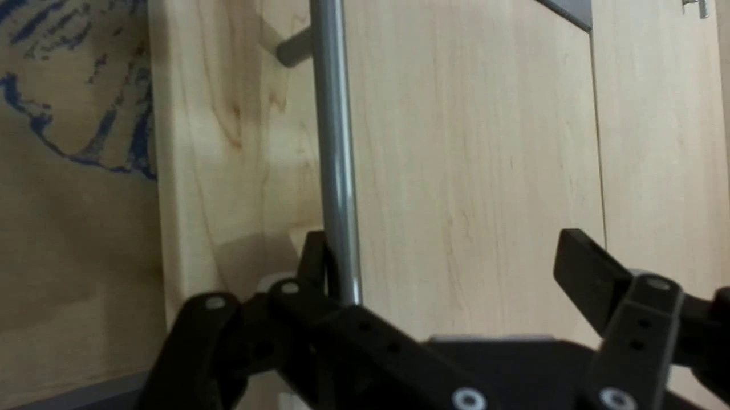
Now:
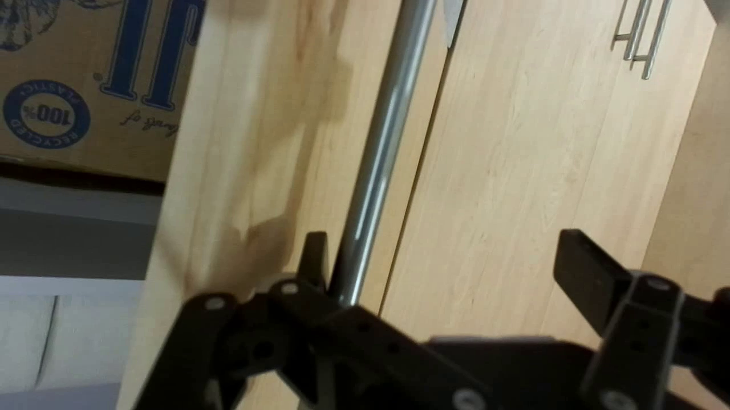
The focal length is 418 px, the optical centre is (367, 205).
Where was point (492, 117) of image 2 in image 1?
[628, 95]
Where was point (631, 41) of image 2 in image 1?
out of view
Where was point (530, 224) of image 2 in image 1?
[671, 199]
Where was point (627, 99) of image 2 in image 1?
[688, 44]
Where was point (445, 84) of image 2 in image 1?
[596, 71]
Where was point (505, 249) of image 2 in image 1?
[665, 236]
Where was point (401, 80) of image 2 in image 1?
moved
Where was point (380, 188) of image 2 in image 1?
moved
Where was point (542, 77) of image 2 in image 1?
[644, 40]
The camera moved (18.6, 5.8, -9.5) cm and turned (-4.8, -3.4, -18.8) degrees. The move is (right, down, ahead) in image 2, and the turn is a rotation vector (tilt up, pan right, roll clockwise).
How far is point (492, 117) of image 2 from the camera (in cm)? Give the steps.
In image 1: (628, 95)
Lens distortion: small
With the camera's turn undone = (628, 95) rotated by (4.8, 3.4, 18.8) degrees = (698, 153)
Parallax in x = 698 - 492 = 206 px
Pixels from centre = 698 - 367 = 331 px
Depth = (focal length * move right - pixels from centre * move ahead) / parallax = (418 * 18.6 - 331 * (-9.5)) / 206 = (7774.8 - (-3144.5)) / 206 = 10919.3 / 206 = 53.0 cm
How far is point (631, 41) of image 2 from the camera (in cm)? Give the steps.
In image 1: out of view, so can't triangulate
Estimated depth ≈ 69.1 cm
